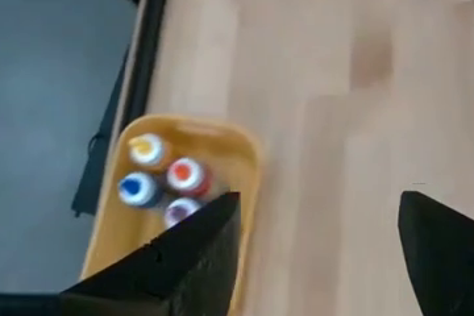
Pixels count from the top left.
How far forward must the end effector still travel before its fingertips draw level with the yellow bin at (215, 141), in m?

0.331

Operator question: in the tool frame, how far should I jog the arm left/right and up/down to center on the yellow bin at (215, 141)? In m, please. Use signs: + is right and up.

-0.077, -0.112

